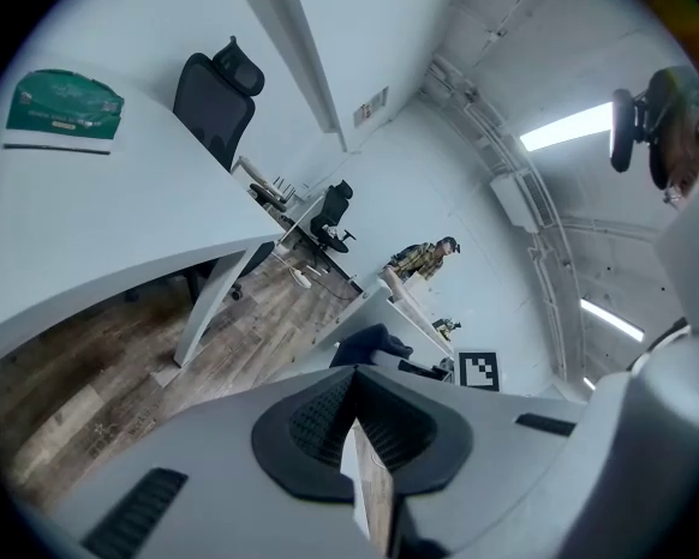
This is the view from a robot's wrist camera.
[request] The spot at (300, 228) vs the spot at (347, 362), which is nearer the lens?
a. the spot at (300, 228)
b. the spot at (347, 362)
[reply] b
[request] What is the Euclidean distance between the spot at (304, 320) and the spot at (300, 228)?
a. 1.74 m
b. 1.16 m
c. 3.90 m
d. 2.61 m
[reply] a
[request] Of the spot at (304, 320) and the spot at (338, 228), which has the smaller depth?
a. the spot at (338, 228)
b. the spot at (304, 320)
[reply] b
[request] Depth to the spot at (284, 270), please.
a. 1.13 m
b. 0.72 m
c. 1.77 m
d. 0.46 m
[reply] c
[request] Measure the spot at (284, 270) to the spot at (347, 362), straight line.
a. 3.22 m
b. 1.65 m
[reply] b
